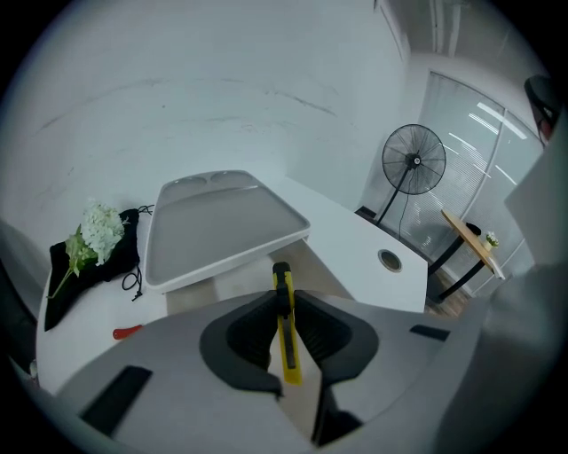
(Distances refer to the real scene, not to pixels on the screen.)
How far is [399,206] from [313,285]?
2257 mm

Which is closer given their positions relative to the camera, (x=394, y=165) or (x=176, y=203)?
(x=176, y=203)

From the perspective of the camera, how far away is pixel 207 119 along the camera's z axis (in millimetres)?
266

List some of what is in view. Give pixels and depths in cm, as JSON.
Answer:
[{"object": "black slider", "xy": [283, 302], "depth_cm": 9.7}]

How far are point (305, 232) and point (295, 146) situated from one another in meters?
0.487

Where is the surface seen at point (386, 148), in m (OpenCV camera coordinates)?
(1.139, -0.872, 1.148)

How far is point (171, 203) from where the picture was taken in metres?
0.177

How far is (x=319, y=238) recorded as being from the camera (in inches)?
11.53

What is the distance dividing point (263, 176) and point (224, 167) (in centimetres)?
16.3

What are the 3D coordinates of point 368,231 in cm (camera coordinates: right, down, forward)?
(23.7, 1.5, 33.9)

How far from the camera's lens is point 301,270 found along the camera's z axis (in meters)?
0.197

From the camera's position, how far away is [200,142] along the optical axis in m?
0.290

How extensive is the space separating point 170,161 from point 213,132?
0.139 metres

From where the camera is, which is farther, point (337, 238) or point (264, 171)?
point (264, 171)

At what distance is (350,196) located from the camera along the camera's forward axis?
1.353 metres

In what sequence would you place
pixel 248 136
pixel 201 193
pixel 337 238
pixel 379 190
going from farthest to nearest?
pixel 379 190 > pixel 248 136 > pixel 337 238 > pixel 201 193

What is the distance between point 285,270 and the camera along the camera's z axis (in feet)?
0.375

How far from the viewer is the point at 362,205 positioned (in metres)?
2.048
